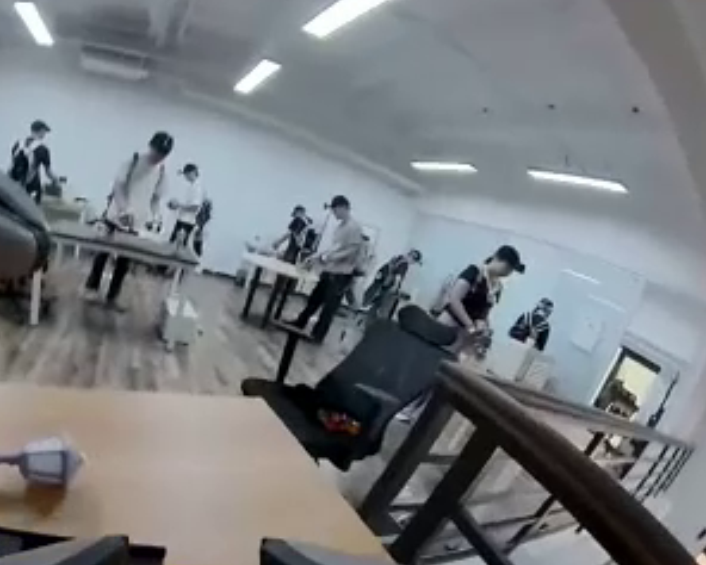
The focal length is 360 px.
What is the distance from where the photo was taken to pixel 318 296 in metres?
4.257

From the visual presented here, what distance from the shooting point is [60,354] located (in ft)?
6.186

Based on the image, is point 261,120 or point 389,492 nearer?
point 389,492

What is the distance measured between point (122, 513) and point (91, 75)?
6.709 m

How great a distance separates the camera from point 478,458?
71.5cm

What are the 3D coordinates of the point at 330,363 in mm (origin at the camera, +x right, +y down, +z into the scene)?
(-225, 892, 4078)

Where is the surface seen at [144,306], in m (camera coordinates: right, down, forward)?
(-2.219, 0.184, 3.489)

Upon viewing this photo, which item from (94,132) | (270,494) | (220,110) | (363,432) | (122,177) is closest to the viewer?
(270,494)

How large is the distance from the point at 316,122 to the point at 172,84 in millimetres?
2397

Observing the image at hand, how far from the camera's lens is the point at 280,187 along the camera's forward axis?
6.553 meters

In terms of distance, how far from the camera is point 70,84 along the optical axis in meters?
4.415

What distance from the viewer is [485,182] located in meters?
6.704

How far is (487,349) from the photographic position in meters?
2.605

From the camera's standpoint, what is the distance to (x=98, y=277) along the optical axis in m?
3.126

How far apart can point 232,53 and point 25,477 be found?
6.297 metres

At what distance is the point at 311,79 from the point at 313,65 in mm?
533

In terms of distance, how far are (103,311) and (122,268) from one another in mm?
474

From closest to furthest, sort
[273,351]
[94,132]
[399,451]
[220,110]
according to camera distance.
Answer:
[399,451], [273,351], [94,132], [220,110]

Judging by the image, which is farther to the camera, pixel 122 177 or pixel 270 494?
pixel 122 177

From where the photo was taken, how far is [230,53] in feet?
16.906

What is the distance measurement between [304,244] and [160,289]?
2598 millimetres

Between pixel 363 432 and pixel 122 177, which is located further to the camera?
pixel 122 177

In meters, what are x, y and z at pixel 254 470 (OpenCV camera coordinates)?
(-0.154, 0.329, 0.564)
